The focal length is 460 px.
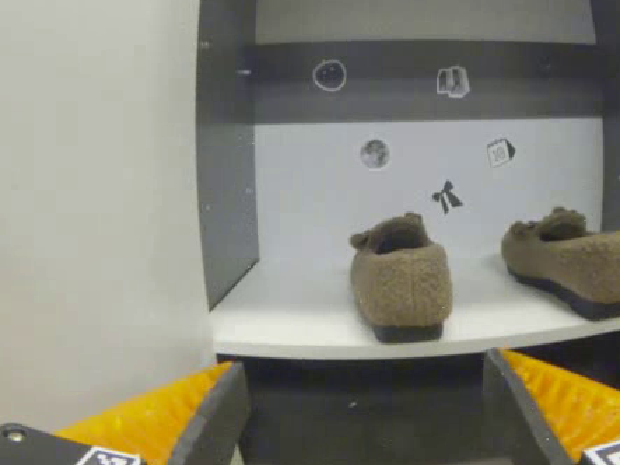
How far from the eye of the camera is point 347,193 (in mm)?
633

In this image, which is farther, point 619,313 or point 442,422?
point 442,422

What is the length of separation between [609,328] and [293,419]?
40.4cm

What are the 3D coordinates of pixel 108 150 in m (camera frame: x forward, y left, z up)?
(0.218, 0.108, 0.044)

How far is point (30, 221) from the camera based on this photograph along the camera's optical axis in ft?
0.529

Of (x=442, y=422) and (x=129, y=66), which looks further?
(x=442, y=422)

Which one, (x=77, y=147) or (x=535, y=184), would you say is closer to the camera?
(x=77, y=147)

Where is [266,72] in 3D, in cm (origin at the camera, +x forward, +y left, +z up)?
(60.2, 6.6, 25.8)

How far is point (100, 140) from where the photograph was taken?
20.9 cm

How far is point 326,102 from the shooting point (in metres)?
0.603

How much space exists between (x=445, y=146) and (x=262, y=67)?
0.295m

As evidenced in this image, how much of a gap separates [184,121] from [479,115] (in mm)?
438

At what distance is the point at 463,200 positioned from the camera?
61.4cm

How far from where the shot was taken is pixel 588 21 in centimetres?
51.2

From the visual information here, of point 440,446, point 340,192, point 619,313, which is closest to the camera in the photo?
point 619,313

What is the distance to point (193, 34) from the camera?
30.7 centimetres

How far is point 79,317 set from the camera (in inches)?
7.71

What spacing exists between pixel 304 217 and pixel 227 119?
0.214 m

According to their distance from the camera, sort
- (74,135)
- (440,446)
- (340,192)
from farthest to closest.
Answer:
(340,192) > (440,446) > (74,135)

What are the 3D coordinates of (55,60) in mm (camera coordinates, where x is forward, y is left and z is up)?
(163, 116, 79)

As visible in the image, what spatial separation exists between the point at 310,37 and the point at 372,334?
18.26 inches

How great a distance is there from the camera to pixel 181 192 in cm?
31.3

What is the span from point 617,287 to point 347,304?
266 mm
